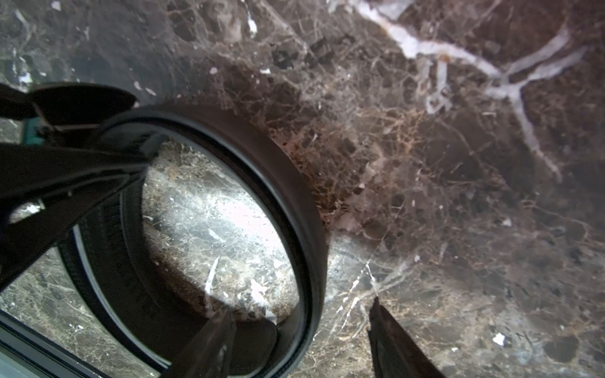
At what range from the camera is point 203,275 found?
0.498 ft

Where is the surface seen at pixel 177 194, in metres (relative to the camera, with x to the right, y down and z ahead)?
(-0.079, 0.001, 0.138)

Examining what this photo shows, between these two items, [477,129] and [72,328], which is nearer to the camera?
[477,129]

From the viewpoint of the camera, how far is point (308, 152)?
0.115 m

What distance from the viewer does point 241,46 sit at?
0.108 metres

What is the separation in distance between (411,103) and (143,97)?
5.79 inches

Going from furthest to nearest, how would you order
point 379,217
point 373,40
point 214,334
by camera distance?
point 379,217
point 373,40
point 214,334

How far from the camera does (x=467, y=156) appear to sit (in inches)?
4.00

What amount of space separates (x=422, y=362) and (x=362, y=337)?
0.290 ft

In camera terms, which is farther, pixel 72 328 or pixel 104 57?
pixel 72 328

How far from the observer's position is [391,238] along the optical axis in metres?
0.119

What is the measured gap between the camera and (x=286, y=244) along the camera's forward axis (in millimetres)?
85

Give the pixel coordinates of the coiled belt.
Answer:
(295, 183)

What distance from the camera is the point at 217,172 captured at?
12.8 centimetres

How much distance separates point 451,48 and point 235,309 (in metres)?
0.188

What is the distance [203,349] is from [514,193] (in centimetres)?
14.6

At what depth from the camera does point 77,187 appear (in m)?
0.090

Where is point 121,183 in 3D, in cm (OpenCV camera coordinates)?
(-9.4, -0.5, 11.2)
